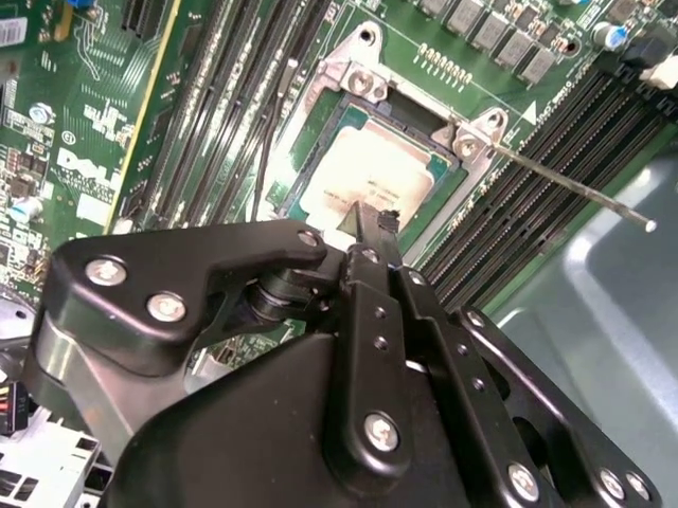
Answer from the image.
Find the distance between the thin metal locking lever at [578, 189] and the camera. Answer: 113 millimeters
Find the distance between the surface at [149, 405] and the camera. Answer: 63 millimeters
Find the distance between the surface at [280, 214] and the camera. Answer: 175 millimeters
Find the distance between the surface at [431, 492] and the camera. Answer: 66 millimeters
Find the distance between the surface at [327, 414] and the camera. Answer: 69 millimeters
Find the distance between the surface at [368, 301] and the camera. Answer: 95 millimeters
